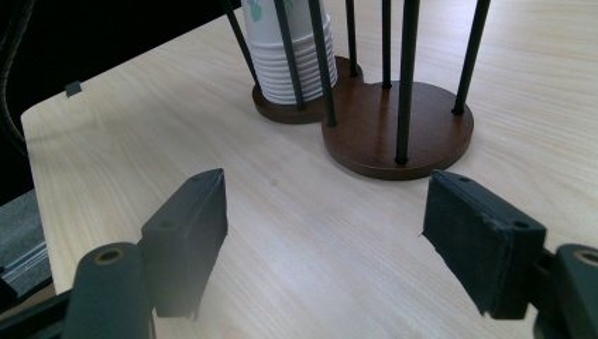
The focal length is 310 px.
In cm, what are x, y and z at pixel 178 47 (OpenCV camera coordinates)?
(-18.7, -19.0, 47.6)

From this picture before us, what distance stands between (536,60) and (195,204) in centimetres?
31.4

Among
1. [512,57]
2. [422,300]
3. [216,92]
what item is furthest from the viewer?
[216,92]

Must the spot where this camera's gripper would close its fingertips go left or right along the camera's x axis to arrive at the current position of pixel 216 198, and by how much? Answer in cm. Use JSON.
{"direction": "left", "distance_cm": 3.3}

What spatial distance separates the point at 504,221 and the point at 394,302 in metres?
0.095

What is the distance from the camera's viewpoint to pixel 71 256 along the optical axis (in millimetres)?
210

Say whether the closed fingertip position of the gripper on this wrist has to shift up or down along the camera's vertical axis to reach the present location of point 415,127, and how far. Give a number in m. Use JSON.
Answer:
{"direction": "up", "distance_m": 0.036}

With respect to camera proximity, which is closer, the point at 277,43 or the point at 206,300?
the point at 206,300

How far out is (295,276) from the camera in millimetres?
168

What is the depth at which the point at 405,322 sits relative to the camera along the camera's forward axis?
0.140 metres

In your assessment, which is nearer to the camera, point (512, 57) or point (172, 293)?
point (172, 293)

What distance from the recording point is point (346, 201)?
197 mm

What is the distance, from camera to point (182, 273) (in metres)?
0.068

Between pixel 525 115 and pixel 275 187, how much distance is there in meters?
0.187

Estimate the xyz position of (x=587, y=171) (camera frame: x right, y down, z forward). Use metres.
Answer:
(0.167, 0.002, 0.176)

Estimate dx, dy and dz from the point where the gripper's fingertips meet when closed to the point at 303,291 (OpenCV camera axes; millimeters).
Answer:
(-6, 58, 48)

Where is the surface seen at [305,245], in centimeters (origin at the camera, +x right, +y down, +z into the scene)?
(0.4, 4.5, 18.1)

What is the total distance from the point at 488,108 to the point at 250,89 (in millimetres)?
223

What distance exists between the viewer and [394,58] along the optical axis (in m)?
0.314

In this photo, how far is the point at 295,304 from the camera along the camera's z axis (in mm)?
157

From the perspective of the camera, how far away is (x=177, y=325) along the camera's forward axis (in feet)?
0.529

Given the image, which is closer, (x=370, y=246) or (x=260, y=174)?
(x=370, y=246)

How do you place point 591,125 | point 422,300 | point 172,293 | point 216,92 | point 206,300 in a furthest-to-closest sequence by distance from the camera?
point 216,92
point 591,125
point 206,300
point 422,300
point 172,293

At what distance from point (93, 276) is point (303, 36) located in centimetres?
21.7

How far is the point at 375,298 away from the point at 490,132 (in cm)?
14.7

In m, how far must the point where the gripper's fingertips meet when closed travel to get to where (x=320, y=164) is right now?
0.114

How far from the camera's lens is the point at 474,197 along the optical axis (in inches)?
3.13
